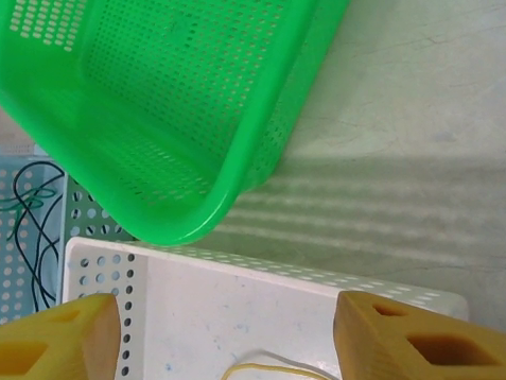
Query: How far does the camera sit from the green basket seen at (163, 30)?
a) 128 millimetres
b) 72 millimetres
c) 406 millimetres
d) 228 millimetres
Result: c
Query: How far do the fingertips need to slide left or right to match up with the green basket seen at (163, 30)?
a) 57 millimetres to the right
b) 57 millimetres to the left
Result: b
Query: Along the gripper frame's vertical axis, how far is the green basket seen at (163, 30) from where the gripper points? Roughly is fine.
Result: 5 millimetres up
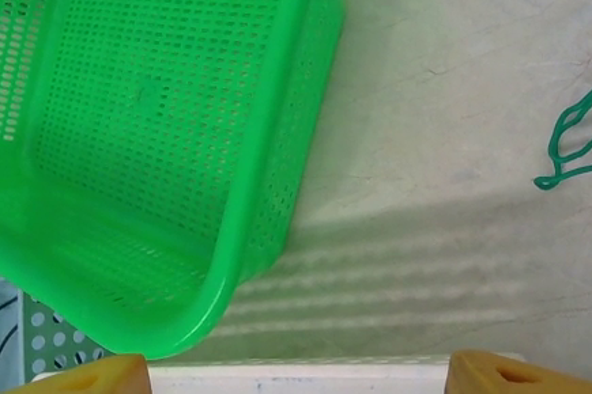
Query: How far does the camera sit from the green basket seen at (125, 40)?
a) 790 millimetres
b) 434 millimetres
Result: b
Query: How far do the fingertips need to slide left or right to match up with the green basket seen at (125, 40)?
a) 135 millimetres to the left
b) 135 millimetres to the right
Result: a
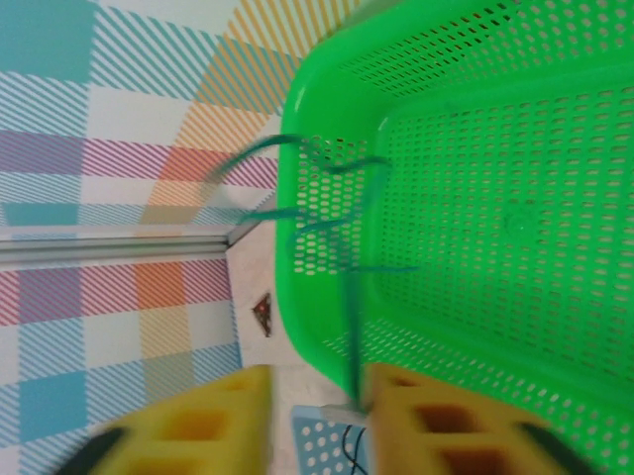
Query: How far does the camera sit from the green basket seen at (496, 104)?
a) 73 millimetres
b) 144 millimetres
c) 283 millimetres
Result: c
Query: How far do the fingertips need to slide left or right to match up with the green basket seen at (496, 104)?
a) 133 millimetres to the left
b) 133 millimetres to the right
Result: b
